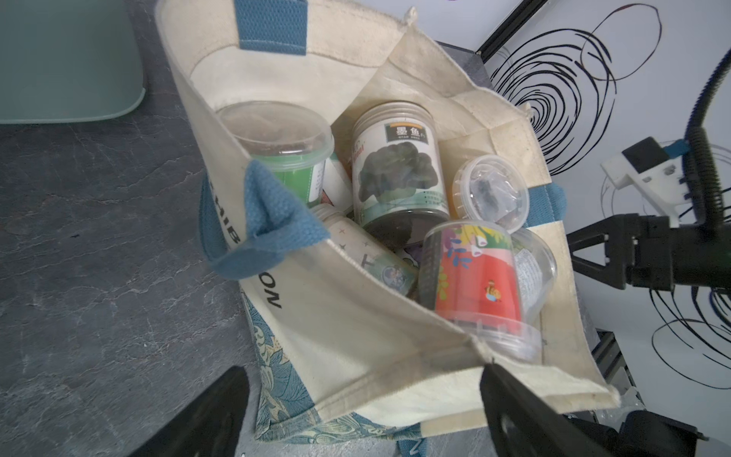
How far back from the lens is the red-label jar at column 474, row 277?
~13.4 cm
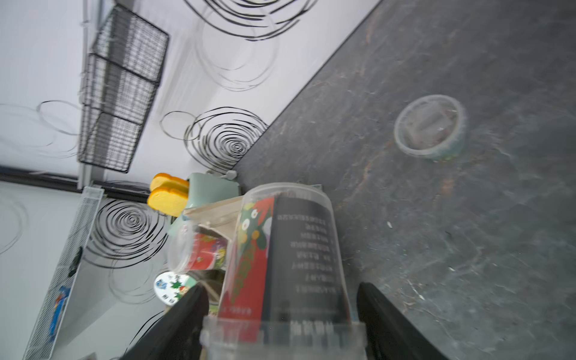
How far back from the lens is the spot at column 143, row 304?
~72.0 cm
